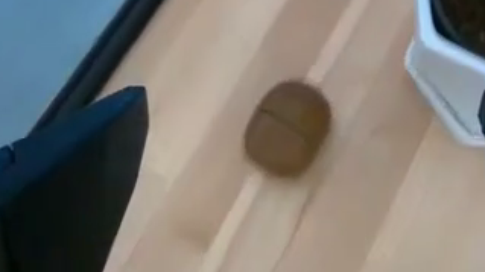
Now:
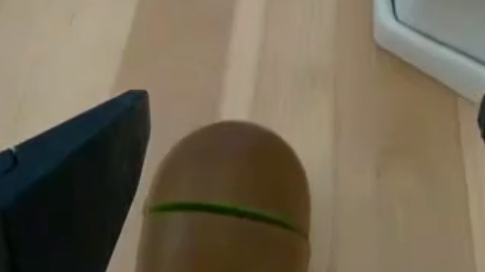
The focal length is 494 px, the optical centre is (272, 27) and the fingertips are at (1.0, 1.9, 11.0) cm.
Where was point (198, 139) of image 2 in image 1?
[285, 91]
